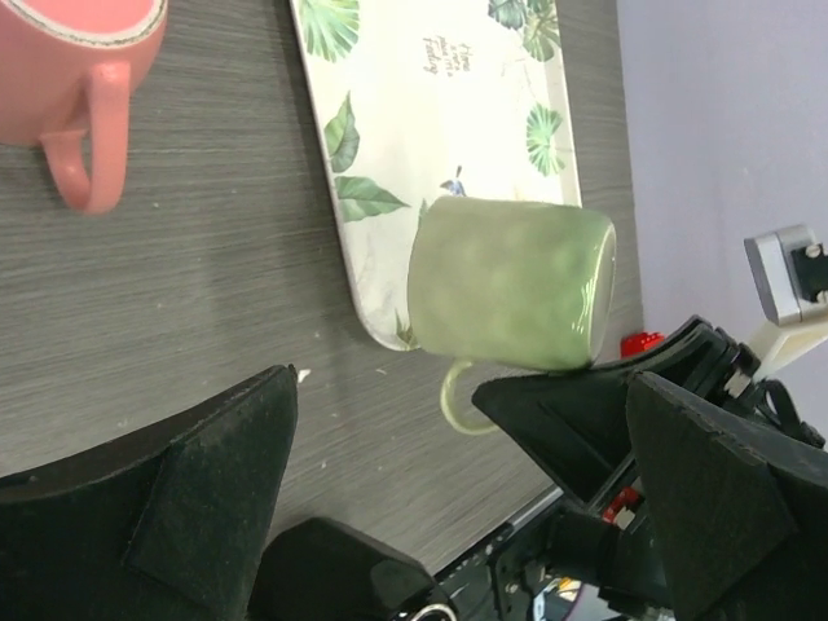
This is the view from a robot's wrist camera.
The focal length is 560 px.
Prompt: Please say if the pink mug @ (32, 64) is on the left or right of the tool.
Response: Left.

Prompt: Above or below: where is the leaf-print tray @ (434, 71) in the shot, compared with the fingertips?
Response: Above.

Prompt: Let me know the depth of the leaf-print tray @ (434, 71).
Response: Approximately 43.9 centimeters.

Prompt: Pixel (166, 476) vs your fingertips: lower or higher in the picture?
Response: Lower.

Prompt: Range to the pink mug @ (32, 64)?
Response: Approximately 18.6 centimeters.

